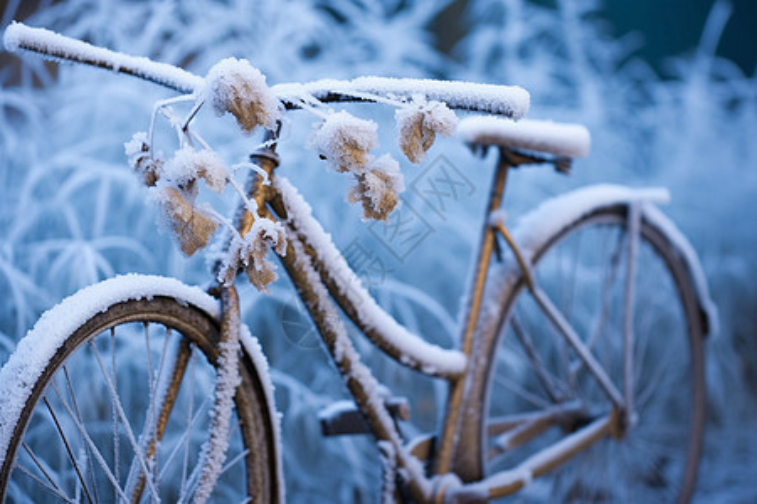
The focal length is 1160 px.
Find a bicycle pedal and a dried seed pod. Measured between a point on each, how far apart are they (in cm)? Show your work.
Bicycle pedal: pixel (355, 417), depth ≈ 146.8 cm
Dried seed pod: pixel (241, 94), depth ≈ 107.0 cm
Offset across the image ≈ 36.7 cm
Depth offset = 146.8 - 107.0 = 39.8 cm
Straight-line distance = √(offset across the image² + depth offset²) = √(36.7² + 39.8²) = 54.1 cm
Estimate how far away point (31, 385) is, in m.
1.083
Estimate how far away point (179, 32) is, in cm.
166.7
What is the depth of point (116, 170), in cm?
159.8
